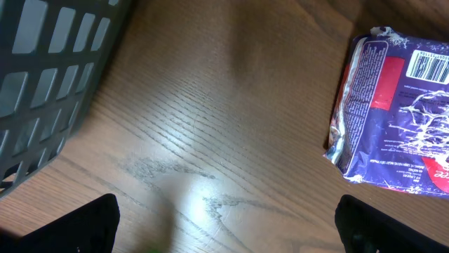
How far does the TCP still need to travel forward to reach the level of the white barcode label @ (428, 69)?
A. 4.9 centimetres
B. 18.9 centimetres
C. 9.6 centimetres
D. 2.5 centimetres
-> C
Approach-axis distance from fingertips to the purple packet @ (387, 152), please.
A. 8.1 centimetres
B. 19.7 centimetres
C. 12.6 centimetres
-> A
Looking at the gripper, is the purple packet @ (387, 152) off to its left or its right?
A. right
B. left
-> A
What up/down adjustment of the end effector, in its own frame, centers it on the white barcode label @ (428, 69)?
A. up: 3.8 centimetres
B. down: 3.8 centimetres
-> A
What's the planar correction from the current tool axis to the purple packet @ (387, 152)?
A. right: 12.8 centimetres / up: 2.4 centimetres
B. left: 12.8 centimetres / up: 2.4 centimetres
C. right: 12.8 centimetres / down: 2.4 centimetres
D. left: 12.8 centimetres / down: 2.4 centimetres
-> C
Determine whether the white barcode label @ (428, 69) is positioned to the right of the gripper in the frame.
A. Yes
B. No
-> A
